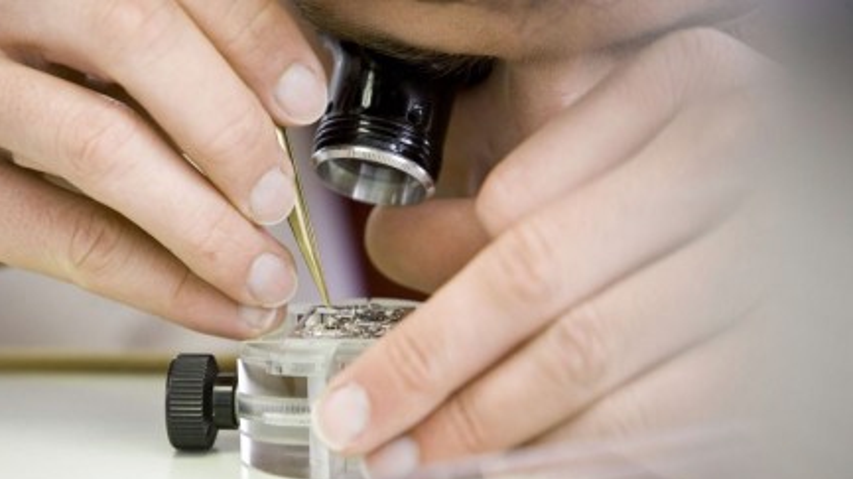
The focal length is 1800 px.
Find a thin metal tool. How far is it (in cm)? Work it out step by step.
Location: (304, 227)
Opposite edges: (280, 129), (326, 304)
Apparent size = √((326 − 280)² + (304 − 129)²) = 181 px
True size ≈ 3.7 cm
Depth = focal length × true size ÷ apparent size = 1800 × 3.7 ÷ 181 = 36.8 cm
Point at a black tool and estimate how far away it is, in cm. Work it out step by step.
Location: (387, 125)
Opposite edges: (345, 194), (422, 66)
Apparent size = √((422 − 345)² + (194 − 66)²) = 149 px
True size ≈ 3.0 cm
Depth = focal length × true size ÷ apparent size = 1800 × 3.0 ÷ 149 = 36.2 cm
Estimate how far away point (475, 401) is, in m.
0.311
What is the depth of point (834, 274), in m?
0.232
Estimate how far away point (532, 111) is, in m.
0.354
